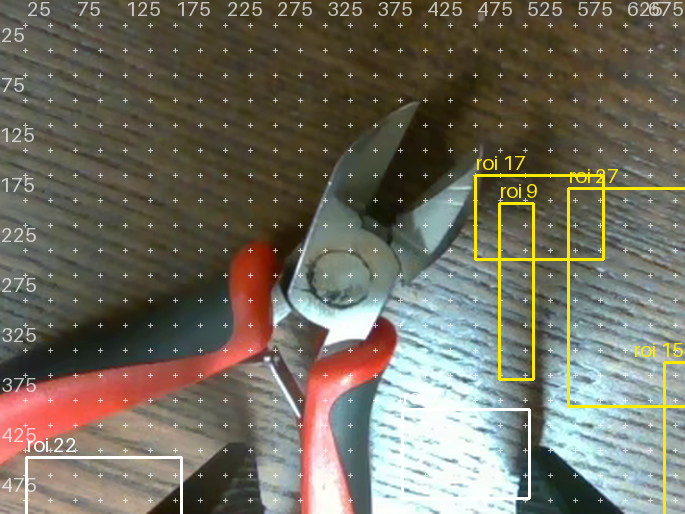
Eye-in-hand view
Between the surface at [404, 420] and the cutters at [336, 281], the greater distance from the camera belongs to the surface at [404, 420].
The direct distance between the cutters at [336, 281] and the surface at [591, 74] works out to 1.6 inches.
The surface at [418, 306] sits 3.4 inches from the camera.
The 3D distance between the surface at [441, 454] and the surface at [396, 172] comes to 2.0 inches.
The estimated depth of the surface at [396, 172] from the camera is 3.0 inches.
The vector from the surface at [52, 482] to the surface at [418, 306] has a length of 3.0 inches.
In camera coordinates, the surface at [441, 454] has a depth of 3.9 inches.
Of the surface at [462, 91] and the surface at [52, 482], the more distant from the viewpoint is the surface at [52, 482].
